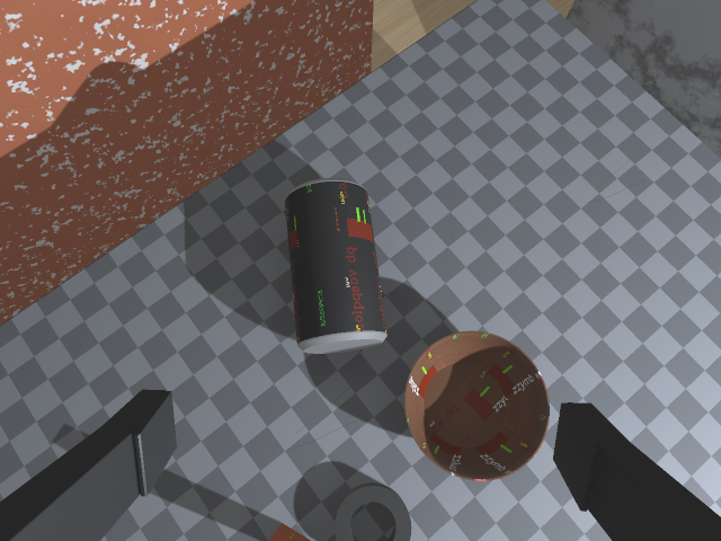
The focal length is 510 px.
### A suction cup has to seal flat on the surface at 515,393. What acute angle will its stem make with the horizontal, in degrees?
33 degrees

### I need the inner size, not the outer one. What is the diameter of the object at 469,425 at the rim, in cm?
9.7cm

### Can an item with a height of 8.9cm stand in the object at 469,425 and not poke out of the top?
no

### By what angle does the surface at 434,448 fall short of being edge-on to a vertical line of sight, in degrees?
28 degrees

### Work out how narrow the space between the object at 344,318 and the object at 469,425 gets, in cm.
2.8cm

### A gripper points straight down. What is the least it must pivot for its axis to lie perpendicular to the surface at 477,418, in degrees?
0 degrees

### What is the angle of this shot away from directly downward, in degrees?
16 degrees

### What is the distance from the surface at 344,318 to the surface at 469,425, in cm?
13.1cm

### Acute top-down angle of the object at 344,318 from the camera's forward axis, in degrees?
8 degrees

